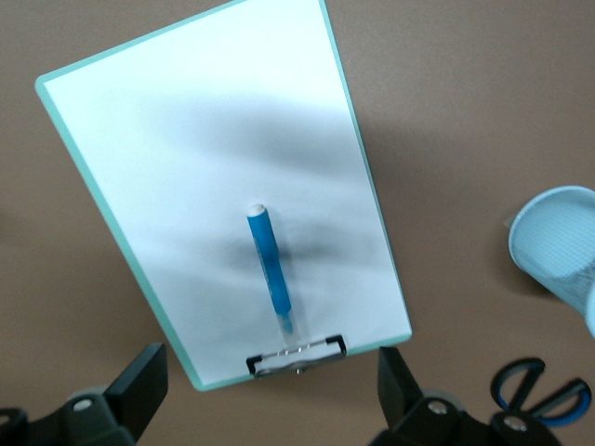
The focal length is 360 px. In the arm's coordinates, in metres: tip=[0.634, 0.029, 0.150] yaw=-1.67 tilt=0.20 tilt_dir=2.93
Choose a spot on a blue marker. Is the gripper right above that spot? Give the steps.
Blue marker: at (269, 271)
Going straight down, the gripper lands at: (288, 241)
Offset right in the image ~ -0.017 m
Offset up in the image ~ -0.023 m
Image right, in the arm's axes = (cos(yaw), sin(yaw)) = (cos(-1.67), sin(-1.67)) = (-0.099, -0.995)
Image up, in the arm's axes = (-sin(yaw), cos(yaw)) = (0.995, -0.099)
Move = offset right * image right + offset up * image up = -0.017 * (-0.099, -0.995) + (-0.023) * (0.995, -0.099) = (-0.021, 0.019) m
New position = tip + move = (0.634, 0.029) + (-0.021, 0.019) = (0.613, 0.048) m
Distance to move = sqrt((-0.021)**2 + 0.019**2) = 0.028 m
Lined up (within 0.02 m)? 0.028 >= 0.02, so no
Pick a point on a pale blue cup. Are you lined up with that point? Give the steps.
Pale blue cup: at (558, 242)
Going straight down, the gripper lands at: (288, 241)
Offset right in the image ~ 0.207 m
Offset up in the image ~ 0.010 m
Image right, in the arm's axes = (cos(yaw), sin(yaw)) = (cos(-1.67), sin(-1.67)) = (-0.099, -0.995)
Image up, in the arm's axes = (-sin(yaw), cos(yaw)) = (0.995, -0.099)
Move = offset right * image right + offset up * image up = 0.207 * (-0.099, -0.995) + 0.010 * (0.995, -0.099) = (-0.011, -0.207) m
New position = tip + move = (0.634, 0.029) + (-0.011, -0.207) = (0.623, -0.178) m
Distance to move = sqrt((-0.011)**2 + (-0.207)**2) = 0.207 m
Lined up (within 0.02 m)? 0.207 >= 0.02, so no
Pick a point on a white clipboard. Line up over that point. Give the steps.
White clipboard: at (185, 138)
Going straight down, the gripper lands at: (288, 241)
Offset right in the image ~ -0.079 m
Offset up in the image ~ 0.086 m
Image right, in the arm's axes = (cos(yaw), sin(yaw)) = (cos(-1.67), sin(-1.67)) = (-0.099, -0.995)
Image up, in the arm's axes = (-sin(yaw), cos(yaw)) = (0.995, -0.099)
Move = offset right * image right + offset up * image up = -0.079 * (-0.099, -0.995) + 0.086 * (0.995, -0.099) = (0.093, 0.070) m
New position = tip + move = (0.634, 0.029) + (0.093, 0.070) = (0.727, 0.099) m
Distance to move = sqrt(0.093**2 + 0.070**2) = 0.116 m
Lined up to begin with (within 0.02 m)? 0.116 >= 0.02, so no
